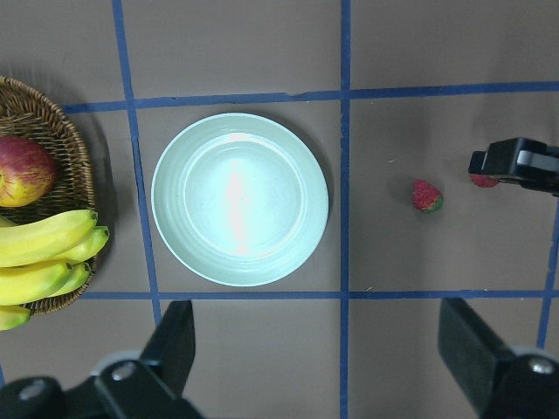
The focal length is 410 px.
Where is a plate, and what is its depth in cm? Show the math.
Pixel: (239, 191)
Edges: (151, 199), (327, 199)
Span in the image = 327 - 151 = 176 px
Physical span: about 19.7 cm
Depth = focal length * physical span / span in the image = 410 * 19.7 / 176 = 45.9 cm
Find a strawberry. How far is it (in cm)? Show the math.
Pixel: (428, 196)
Edges: (413, 191), (441, 205)
Span in the image = sqrt((441 - 413)^2 + (205 - 191)^2) = 31 px
Physical span: about 3.2 cm
Depth = focal length * physical span / span in the image = 410 * 3.2 / 31 = 42.3 cm
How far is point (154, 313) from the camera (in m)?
0.525
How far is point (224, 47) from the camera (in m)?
0.433
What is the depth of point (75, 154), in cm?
45.3
